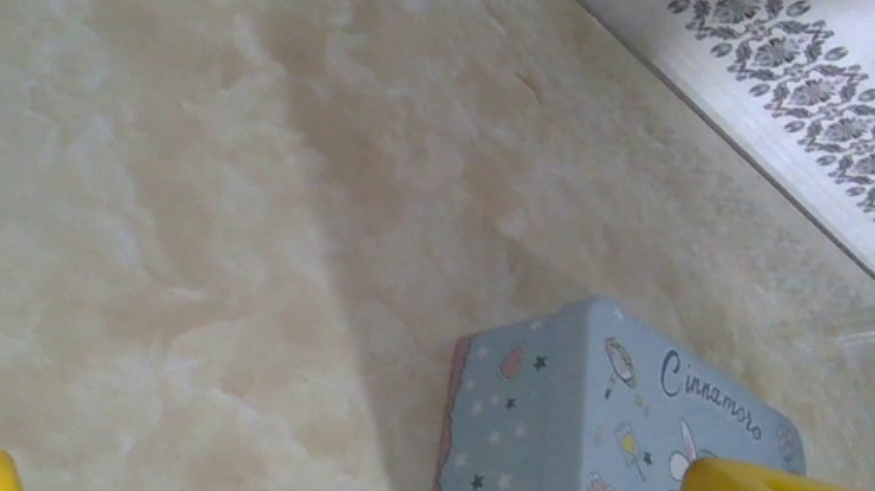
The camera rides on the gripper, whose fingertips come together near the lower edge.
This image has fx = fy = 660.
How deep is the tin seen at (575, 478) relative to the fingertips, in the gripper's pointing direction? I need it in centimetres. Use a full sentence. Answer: In the pointing direction, the distance still to close between the jaws and the tin seen at (575, 478) is 10.1 cm.
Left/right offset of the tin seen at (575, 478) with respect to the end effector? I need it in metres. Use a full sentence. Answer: With respect to the gripper tips, the lateral displacement of the tin seen at (575, 478) is 0.079 m to the right.
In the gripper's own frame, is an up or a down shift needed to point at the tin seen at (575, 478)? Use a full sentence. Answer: In the gripper's frame, pointing straight at the tin seen at (575, 478) requires the gripper to move down.
